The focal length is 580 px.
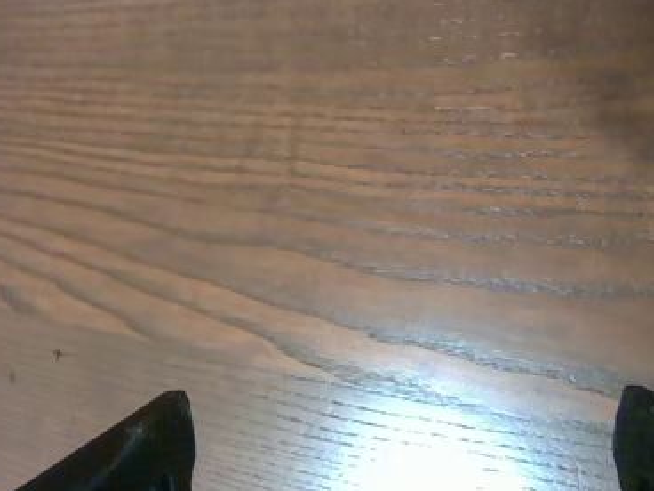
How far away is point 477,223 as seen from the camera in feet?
0.701

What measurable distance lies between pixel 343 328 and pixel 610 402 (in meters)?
0.106

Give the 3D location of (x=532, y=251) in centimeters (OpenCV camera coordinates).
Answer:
(7.5, 0.2, 20.4)

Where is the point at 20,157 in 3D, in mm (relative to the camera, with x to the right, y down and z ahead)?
(-164, -48, 332)

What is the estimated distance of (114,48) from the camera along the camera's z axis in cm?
29.8

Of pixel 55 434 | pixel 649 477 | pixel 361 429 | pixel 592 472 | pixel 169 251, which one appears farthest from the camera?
pixel 55 434

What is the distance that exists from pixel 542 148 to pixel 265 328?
140 mm

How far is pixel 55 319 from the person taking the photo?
322 millimetres

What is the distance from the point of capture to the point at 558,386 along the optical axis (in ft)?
0.660

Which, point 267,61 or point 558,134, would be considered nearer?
point 558,134

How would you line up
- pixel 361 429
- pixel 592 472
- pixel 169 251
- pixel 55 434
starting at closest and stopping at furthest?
pixel 592 472
pixel 361 429
pixel 169 251
pixel 55 434

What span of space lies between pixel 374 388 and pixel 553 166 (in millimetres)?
113

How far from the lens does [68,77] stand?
314 mm

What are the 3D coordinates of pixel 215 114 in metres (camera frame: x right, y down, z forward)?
(-0.050, -0.060, 0.270)

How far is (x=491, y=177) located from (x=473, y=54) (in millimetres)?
48

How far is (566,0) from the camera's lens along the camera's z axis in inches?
7.70

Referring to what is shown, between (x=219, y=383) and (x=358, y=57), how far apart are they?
0.157m

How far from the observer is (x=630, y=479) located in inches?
3.37

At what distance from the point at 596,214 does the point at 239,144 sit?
0.509 ft

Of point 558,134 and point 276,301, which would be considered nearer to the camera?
point 558,134

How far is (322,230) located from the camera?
0.805 feet

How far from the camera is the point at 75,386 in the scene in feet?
1.039

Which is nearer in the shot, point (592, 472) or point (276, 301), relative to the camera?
point (592, 472)
